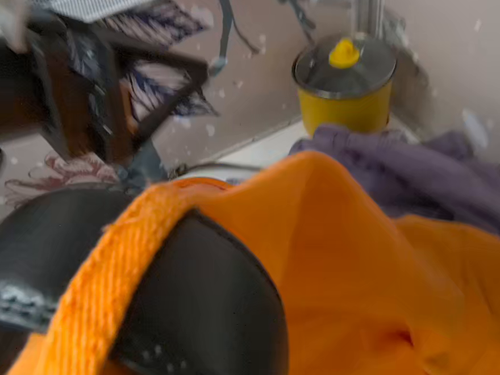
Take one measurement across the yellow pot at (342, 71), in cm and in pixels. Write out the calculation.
Real span ≈ 14.9 cm
Edges: (297, 83), (391, 82)
Span in pixels = √((391 − 297)² + (83 − 82)²) = 94 px
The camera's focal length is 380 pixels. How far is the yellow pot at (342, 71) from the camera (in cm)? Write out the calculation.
Depth = focal length × real span / span in pixels = 380 × 14.9 / 94 = 60.2 cm
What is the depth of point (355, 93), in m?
0.592
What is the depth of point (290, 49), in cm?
72.7
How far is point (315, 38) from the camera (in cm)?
73.3
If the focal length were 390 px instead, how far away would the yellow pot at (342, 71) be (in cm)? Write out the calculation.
Depth = focal length × real span / span in pixels = 390 × 14.9 / 94 = 61.8 cm
